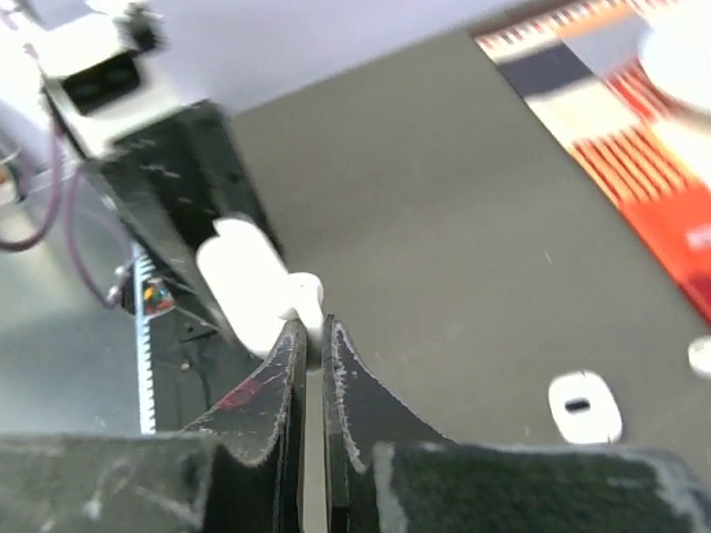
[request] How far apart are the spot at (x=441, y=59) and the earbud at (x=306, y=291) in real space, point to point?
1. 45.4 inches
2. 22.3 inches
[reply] 2
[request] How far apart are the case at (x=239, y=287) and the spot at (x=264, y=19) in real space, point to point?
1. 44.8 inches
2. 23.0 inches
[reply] 2
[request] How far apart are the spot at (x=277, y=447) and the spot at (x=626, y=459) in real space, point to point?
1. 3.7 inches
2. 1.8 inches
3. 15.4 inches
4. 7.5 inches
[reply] 2
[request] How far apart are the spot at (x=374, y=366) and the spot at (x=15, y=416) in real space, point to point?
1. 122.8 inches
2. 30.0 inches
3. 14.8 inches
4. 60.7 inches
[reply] 3
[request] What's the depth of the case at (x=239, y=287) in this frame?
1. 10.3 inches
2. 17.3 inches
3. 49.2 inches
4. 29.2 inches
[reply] 1
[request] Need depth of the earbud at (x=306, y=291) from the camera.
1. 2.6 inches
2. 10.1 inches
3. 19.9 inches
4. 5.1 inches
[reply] 2
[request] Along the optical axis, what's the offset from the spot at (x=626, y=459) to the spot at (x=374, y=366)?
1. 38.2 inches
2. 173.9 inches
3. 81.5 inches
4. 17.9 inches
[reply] 4
